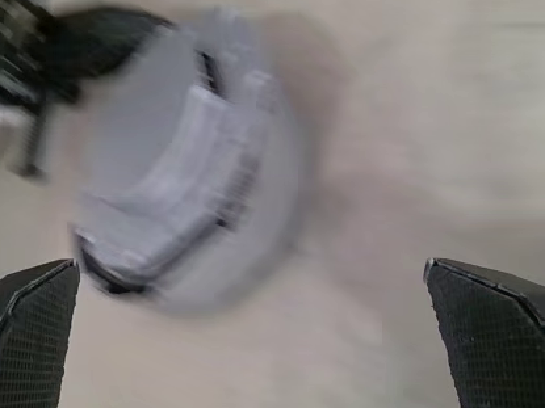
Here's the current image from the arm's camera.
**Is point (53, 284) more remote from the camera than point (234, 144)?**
Nope.

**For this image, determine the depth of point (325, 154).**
The camera is 17.4 cm from point (325, 154).

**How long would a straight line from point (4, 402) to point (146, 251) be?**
Just about 9.3 cm.

